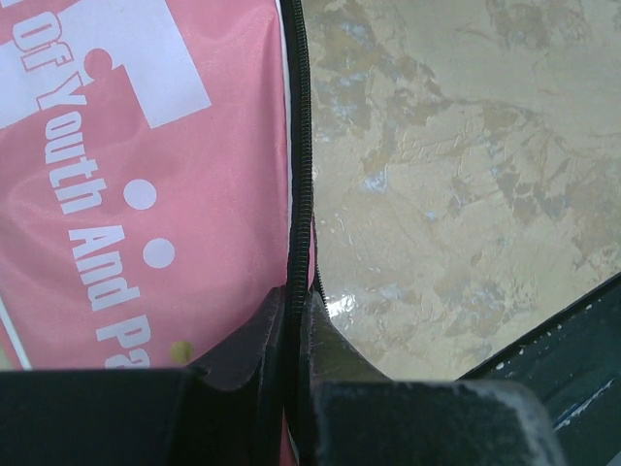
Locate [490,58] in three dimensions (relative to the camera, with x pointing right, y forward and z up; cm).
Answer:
(13.9, 30.0, 14.2)

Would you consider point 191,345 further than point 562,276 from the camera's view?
No

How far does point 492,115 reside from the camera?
0.293 metres

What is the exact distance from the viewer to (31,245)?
0.507ft

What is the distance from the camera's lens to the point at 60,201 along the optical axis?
0.161m

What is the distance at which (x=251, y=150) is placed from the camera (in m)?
0.162

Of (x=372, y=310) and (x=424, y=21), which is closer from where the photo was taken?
(x=372, y=310)

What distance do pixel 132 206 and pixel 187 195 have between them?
0.96 inches

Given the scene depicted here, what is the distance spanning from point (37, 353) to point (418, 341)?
19.9cm

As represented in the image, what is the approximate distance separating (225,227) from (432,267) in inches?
5.82

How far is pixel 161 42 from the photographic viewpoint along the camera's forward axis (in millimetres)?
167

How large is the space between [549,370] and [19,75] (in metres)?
0.367

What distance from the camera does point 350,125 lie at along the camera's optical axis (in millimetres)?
237

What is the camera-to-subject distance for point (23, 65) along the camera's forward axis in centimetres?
16.2

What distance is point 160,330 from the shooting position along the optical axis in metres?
0.156

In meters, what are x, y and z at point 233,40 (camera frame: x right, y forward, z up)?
(-0.037, 0.164, 0.086)

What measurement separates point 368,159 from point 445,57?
4.45 inches

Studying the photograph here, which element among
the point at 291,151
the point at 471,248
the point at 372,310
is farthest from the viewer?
the point at 471,248

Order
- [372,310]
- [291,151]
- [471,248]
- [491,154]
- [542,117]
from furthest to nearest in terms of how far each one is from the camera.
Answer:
1. [542,117]
2. [491,154]
3. [471,248]
4. [372,310]
5. [291,151]

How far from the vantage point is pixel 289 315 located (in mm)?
118

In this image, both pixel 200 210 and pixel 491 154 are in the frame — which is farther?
pixel 491 154

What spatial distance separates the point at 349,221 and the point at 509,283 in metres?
0.141

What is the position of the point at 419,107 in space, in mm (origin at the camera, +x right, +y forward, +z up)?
(72, 263, 90)
